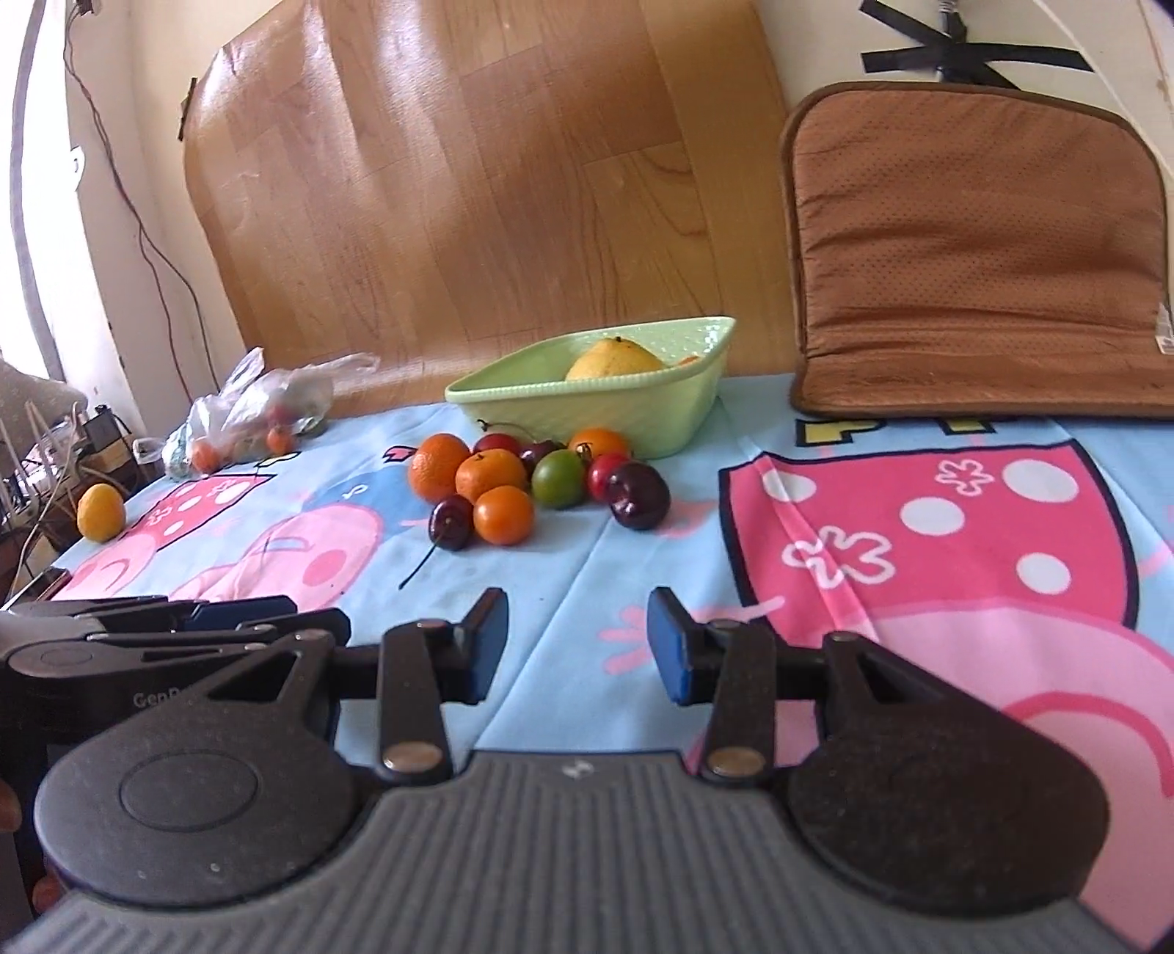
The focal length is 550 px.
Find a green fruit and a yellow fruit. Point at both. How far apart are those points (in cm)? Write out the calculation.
Green fruit: at (556, 481), depth ≈ 26.3 cm
Yellow fruit: at (613, 356), depth ≈ 29.9 cm
Gap in the image plane ≈ 7.5 cm
Depth gap = 29.9 − 26.3 = 3.6 cm
Distance = √(gap in the image plane² + depth gap²) = √(7.5² + 3.6²) = 8.3 cm
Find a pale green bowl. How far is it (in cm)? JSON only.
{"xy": [658, 409], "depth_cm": 28.0}
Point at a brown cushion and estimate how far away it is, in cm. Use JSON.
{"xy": [980, 240], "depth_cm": 30.0}
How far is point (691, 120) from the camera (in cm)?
35.3
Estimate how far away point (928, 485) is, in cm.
20.5
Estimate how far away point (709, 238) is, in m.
0.411
